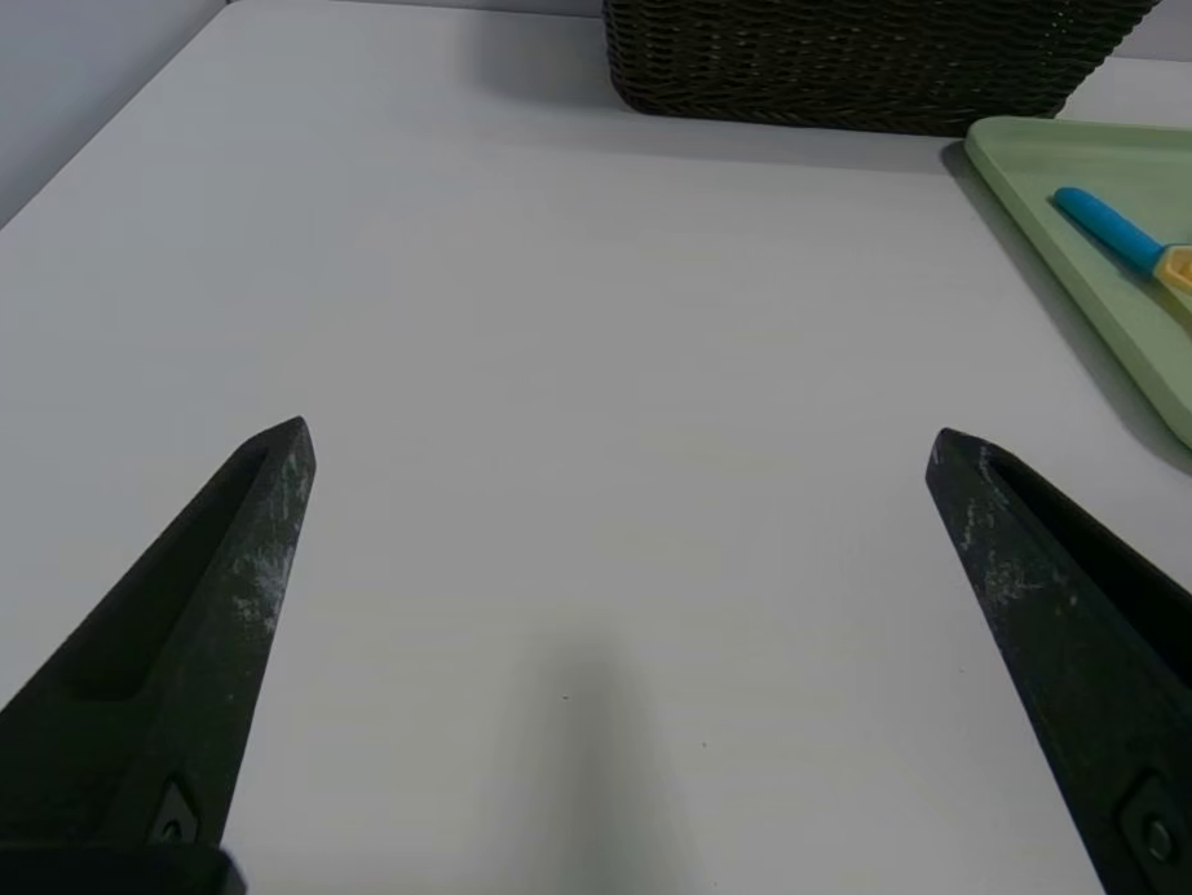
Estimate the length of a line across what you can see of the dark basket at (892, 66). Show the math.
True size ≈ 23.8 cm
Edges: (610, 67), (1095, 67)
Apparent size = 1095 - 610 = 485 px
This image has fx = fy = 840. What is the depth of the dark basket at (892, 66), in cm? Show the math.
Depth = focal length * true size / apparent size = 840 * 23.8 / 485 = 41.2 cm
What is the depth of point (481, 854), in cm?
16.9
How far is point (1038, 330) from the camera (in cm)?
31.5
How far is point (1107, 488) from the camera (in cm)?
25.5
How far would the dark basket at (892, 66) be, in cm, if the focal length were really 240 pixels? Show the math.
Depth = focal length * true size / apparent size = 240 * 23.8 / 485 = 11.8 cm
